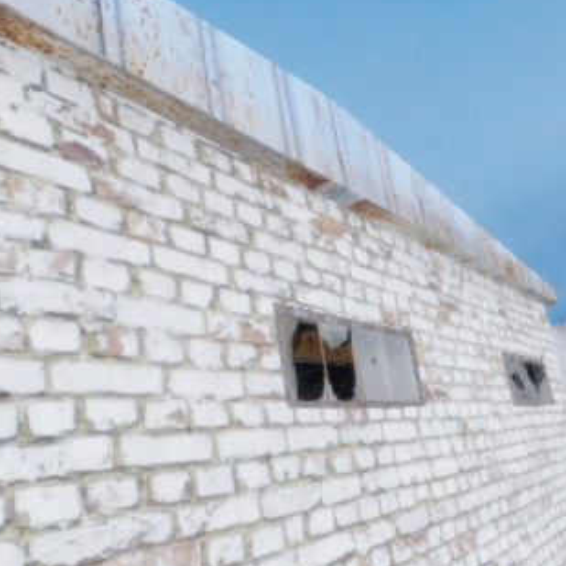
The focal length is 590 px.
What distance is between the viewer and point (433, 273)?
914 centimetres

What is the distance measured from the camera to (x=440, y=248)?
939 centimetres

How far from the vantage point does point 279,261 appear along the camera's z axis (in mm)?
6091

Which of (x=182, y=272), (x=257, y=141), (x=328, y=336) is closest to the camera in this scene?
(x=182, y=272)

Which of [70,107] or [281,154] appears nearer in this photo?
[70,107]

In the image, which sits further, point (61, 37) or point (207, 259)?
point (207, 259)

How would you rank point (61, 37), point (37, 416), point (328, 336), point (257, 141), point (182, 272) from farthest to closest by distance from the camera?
point (328, 336)
point (257, 141)
point (182, 272)
point (61, 37)
point (37, 416)

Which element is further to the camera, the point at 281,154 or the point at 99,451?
the point at 281,154

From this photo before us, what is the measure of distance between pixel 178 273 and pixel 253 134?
5.80 feet

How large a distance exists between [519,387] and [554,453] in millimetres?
2938

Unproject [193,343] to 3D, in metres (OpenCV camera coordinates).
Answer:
(-0.69, 0.50, 4.83)

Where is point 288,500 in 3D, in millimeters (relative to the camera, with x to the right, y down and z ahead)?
(64, 1908, 5020)

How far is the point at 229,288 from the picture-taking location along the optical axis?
5382 mm

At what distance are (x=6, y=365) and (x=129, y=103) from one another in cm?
252

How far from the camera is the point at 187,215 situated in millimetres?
5291

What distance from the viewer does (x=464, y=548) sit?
7.09 metres

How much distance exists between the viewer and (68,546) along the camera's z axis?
3.55 m

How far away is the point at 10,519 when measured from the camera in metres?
3.38

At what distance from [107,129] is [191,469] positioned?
2.72 m

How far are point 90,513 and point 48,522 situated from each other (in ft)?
0.86

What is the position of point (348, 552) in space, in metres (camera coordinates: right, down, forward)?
(0.64, 2.58, 5.39)

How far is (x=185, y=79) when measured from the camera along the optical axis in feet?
17.7

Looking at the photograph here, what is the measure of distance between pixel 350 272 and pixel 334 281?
0.44 m
